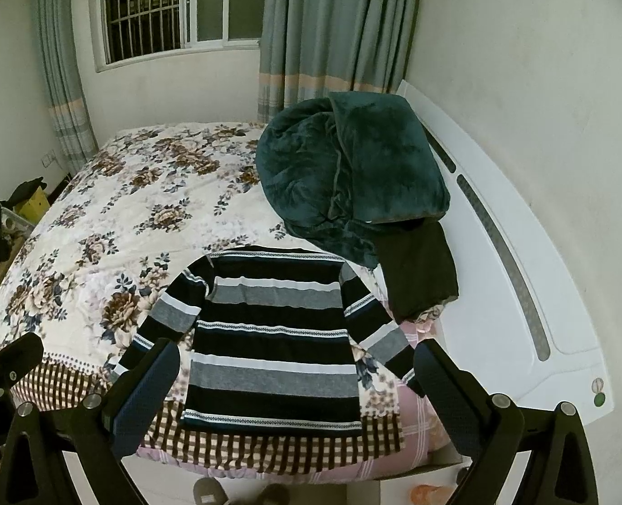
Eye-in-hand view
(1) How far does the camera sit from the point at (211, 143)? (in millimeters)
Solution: The depth is 1307mm.
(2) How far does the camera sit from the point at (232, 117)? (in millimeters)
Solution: The depth is 1707mm.
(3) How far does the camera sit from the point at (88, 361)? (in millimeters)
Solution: The depth is 541mm.
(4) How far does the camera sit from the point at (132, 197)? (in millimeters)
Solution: The depth is 996mm.
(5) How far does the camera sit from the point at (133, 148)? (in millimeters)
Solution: The depth is 1278mm.
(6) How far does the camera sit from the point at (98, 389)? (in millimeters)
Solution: The depth is 500mm.
